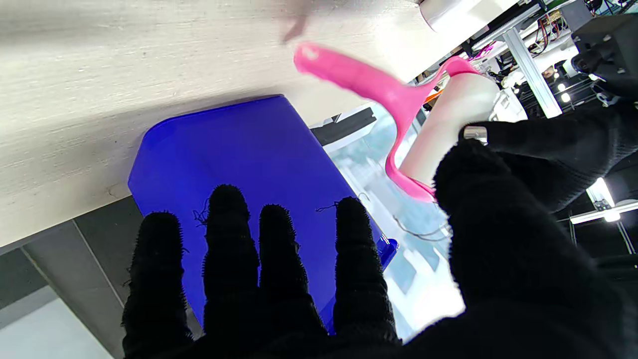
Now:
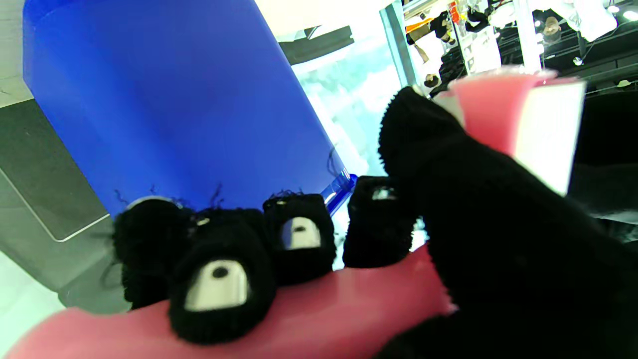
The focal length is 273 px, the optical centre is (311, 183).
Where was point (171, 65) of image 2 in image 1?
[240, 165]
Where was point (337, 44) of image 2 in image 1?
[362, 123]
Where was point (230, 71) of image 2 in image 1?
[281, 164]
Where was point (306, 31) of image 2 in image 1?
[332, 117]
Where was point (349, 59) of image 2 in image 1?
[373, 133]
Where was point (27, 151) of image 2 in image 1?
[114, 238]
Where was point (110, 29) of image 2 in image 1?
[201, 147]
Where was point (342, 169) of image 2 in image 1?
[380, 235]
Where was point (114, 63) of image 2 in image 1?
[204, 169]
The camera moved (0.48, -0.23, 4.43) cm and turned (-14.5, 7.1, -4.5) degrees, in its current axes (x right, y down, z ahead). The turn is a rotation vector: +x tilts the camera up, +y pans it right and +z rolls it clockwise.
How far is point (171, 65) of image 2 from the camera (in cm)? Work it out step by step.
Match in image 1: (240, 165)
Lens distortion: small
With the camera's turn undone = (240, 165) rotated by (14.5, -7.1, 4.5) degrees = (202, 83)
Shift in x = 202 - 171 = 31 px
Pixels from centre = 202 - 311 = -109 px
Depth = (focal length × move right - pixels from centre × move ahead) / shift = (273 × 0.48 - (-109) × 4.43) / 31 = (131.04 - (-482.87)) / 31 = 613.91 / 31 = 19.8 cm
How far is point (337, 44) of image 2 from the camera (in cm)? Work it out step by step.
Match in image 1: (362, 123)
Lens distortion: small
With the camera's turn undone = (362, 123) rotated by (14.5, -7.1, 4.5) degrees = (338, 50)
Shift in y = 50 - 44 = 6 px, too small to triangulate
Depth ≈ 83.3 cm
